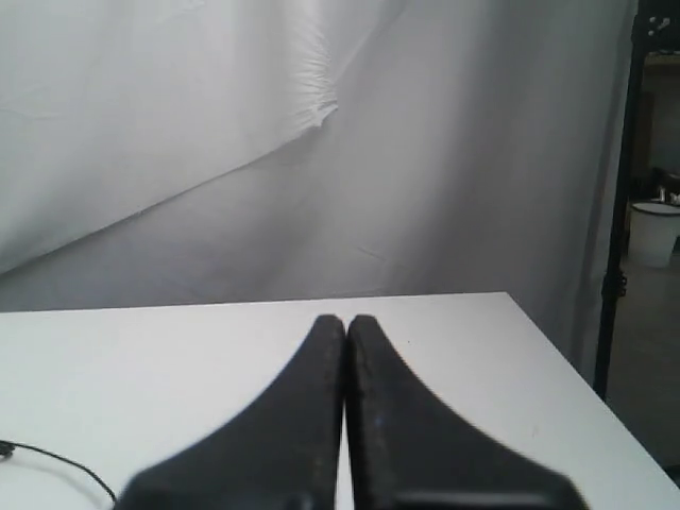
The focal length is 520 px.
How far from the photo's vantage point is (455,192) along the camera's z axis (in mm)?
933

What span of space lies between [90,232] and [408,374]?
94.3 centimetres

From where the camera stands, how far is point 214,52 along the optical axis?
84.8cm

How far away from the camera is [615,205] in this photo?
919mm

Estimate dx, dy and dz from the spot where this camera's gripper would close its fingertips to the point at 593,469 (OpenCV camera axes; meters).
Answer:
(0.203, 0.156, 0.306)

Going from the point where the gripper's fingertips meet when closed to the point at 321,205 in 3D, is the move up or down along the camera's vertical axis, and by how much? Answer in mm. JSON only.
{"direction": "up", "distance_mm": 84}

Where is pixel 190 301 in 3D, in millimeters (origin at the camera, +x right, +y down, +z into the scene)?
(-274, 124, 967)

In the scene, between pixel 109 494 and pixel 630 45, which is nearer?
pixel 109 494

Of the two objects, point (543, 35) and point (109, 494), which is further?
point (543, 35)

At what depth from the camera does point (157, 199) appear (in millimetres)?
907

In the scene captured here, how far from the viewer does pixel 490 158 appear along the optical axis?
920 millimetres

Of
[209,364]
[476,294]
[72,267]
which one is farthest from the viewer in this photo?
[72,267]

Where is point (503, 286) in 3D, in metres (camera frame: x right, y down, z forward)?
(0.305, 0.098, 0.979)

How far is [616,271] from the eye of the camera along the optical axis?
3.080ft

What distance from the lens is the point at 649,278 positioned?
2.818m

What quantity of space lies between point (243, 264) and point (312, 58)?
0.377m

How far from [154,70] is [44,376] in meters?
0.511

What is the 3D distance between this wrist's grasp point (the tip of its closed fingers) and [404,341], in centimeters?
51.8

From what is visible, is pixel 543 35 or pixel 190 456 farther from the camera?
pixel 543 35

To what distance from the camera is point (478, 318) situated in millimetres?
685

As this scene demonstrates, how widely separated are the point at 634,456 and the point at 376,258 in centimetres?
56.9

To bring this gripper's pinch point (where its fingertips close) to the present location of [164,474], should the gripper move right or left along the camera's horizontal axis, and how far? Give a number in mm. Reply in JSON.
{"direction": "left", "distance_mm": 20}

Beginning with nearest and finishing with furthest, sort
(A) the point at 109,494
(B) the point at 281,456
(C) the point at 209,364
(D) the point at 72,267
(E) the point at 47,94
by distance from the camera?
(B) the point at 281,456, (A) the point at 109,494, (C) the point at 209,364, (E) the point at 47,94, (D) the point at 72,267

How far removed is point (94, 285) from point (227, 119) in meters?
0.386

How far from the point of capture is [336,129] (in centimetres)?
89.3

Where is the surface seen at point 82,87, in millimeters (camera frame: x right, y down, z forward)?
(-416, -237, 855)

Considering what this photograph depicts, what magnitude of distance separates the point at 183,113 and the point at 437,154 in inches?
17.15
